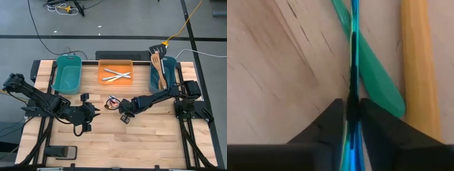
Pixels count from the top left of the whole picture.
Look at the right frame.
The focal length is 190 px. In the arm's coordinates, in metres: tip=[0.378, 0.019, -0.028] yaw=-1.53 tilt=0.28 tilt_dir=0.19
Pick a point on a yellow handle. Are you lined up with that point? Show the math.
Yellow handle: at (420, 61)
Going straight down, the gripper lands at: (354, 106)
Offset right in the image ≈ 0.029 m
Offset up in the image ≈ 0.027 m
Image right, in the arm's axes = (cos(yaw), sin(yaw)) = (cos(-1.53), sin(-1.53)) = (0.041, -0.999)
Image up, in the arm's axes = (-sin(yaw), cos(yaw)) = (0.999, 0.041)
Move = offset right * image right + offset up * image up = 0.029 * (0.041, -0.999) + 0.027 * (0.999, 0.041) = (0.028, -0.028) m
Target = tip + move = (0.378, 0.019) + (0.028, -0.028) = (0.406, -0.009) m
Length of the move = sqrt(0.028^2 + (-0.028)^2) = 0.040 m
Lined up (within 0.02 m)? 0.040 >= 0.02, so no
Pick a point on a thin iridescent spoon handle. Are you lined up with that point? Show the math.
Thin iridescent spoon handle: at (352, 56)
Going straight down, the gripper lands at: (354, 106)
Offset right in the image ≈ -0.002 m
Offset up in the image ≈ 0.029 m
Image right, in the arm's axes = (cos(yaw), sin(yaw)) = (cos(-1.53), sin(-1.53)) = (0.041, -0.999)
Image up, in the arm's axes = (-sin(yaw), cos(yaw)) = (0.999, 0.041)
Move = offset right * image right + offset up * image up = -0.002 * (0.041, -0.999) + 0.029 * (0.999, 0.041) = (0.029, 0.003) m
Target = tip + move = (0.378, 0.019) + (0.029, 0.003) = (0.407, 0.022) m
Length of the move = sqrt(0.029^2 + 0.003^2) = 0.029 m
Lined up (within 0.02 m)? 0.029 >= 0.02, so no
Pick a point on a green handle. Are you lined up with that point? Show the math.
Green handle: at (375, 79)
Going straight down, the gripper lands at: (354, 106)
Offset right in the image ≈ 0.010 m
Offset up in the image ≈ 0.018 m
Image right, in the arm's axes = (cos(yaw), sin(yaw)) = (cos(-1.53), sin(-1.53)) = (0.041, -0.999)
Image up, in the arm's axes = (-sin(yaw), cos(yaw)) = (0.999, 0.041)
Move = offset right * image right + offset up * image up = 0.010 * (0.041, -0.999) + 0.018 * (0.999, 0.041) = (0.018, -0.009) m
Target = tip + move = (0.378, 0.019) + (0.018, -0.009) = (0.396, 0.010) m
Length of the move = sqrt(0.018^2 + (-0.009)^2) = 0.02012 m
Lined up (within 0.02 m)? 0.02012 >= 0.02, so no
